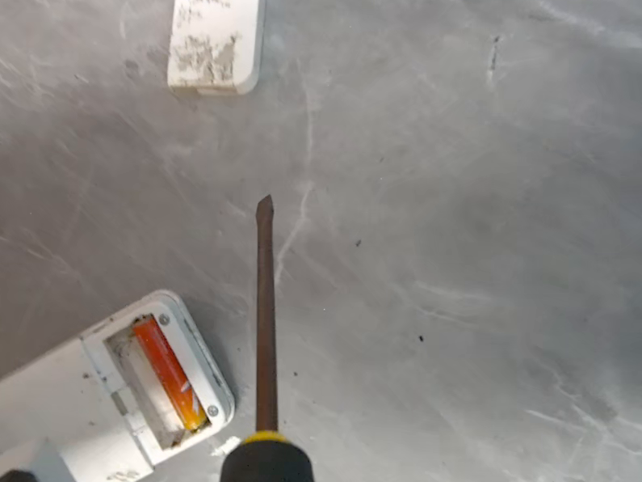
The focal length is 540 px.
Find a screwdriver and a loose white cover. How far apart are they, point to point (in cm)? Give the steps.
Screwdriver: at (266, 336), depth ≈ 13.5 cm
Loose white cover: at (218, 20), depth ≈ 22.1 cm
Gap across the image ≈ 11.0 cm
Depth gap = 22.1 − 13.5 = 8.6 cm
Distance = √(gap across the image² + depth gap²) = √(11.0² + 8.6²) = 14.0 cm
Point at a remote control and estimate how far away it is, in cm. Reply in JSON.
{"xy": [55, 410], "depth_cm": 20.6}
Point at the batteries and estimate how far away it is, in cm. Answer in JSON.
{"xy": [172, 382], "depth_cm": 20.0}
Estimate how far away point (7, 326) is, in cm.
24.0
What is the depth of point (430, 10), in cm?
21.2
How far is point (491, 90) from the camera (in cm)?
20.4
